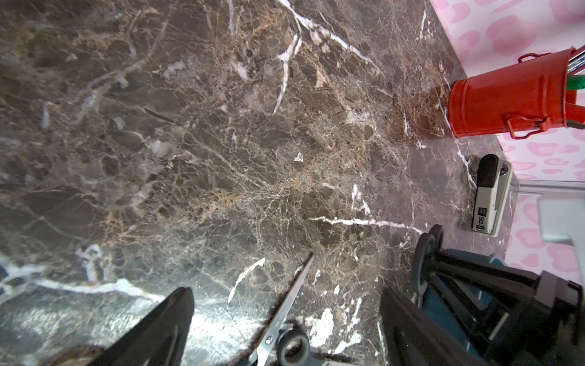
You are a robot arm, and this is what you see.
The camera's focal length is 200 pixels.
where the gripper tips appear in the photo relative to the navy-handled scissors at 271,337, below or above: above
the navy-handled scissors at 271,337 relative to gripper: 1 cm to the left, 11 cm down, 4 cm forward
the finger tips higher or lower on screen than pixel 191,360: higher
